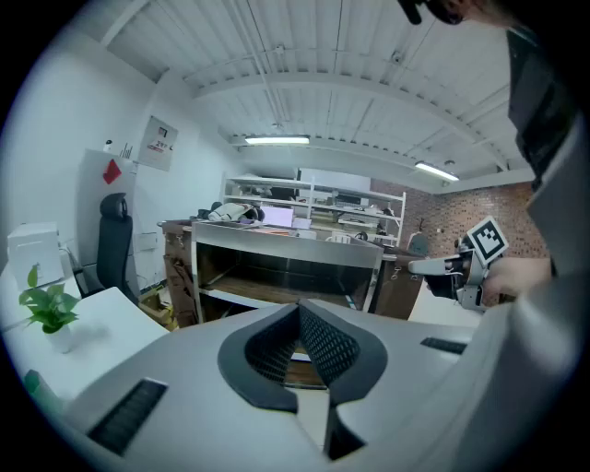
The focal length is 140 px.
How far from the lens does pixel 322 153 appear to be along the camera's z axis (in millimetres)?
2974

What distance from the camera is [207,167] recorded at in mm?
2107

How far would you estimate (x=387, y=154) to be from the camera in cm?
243.5

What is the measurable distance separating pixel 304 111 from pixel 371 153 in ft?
5.401

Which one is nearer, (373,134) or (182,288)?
(182,288)

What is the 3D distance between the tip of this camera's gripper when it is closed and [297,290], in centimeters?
62.3

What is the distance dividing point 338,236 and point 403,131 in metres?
2.655

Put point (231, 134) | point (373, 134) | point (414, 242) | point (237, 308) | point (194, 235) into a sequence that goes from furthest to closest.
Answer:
point (414, 242) → point (231, 134) → point (373, 134) → point (237, 308) → point (194, 235)

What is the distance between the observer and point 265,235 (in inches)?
18.60

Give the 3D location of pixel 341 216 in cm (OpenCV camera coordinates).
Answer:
(92.6, -34.3, 274.0)

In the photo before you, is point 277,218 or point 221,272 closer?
point 221,272

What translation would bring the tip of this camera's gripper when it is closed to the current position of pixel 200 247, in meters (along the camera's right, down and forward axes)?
(-0.422, 0.010, 0.420)

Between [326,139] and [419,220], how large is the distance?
3.822m

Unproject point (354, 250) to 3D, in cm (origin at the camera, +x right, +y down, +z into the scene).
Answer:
(20.1, 6.0, 45.6)

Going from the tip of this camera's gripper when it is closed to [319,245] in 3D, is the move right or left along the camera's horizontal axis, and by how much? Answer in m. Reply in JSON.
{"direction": "right", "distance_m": 0.070}

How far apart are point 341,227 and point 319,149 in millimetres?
1912

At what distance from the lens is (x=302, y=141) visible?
6.769 feet

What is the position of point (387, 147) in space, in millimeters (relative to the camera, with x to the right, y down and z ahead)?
(1905, -1775, 2315)

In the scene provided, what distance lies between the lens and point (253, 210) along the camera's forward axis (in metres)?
1.259

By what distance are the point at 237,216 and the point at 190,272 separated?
0.633m

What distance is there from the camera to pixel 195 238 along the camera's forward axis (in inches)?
19.42

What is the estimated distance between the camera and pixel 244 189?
3051 millimetres

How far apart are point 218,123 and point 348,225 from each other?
3.210m

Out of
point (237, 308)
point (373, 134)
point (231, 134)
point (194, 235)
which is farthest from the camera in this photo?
point (231, 134)

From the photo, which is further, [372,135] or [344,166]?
[344,166]

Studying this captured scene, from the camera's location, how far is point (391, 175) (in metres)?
2.866

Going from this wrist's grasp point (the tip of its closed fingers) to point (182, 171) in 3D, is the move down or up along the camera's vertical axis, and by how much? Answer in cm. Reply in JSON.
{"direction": "up", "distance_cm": 93.9}
